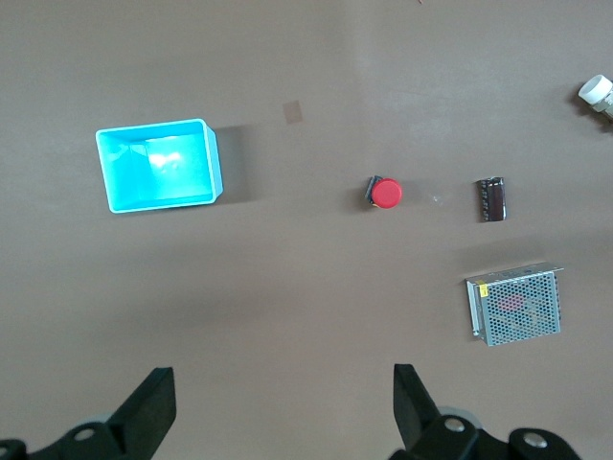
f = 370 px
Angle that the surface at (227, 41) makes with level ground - 0 degrees
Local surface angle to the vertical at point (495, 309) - 86 degrees
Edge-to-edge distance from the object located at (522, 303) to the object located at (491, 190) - 78 mm
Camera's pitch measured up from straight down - 9 degrees
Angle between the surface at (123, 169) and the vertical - 6 degrees
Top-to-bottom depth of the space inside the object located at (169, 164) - 67 mm
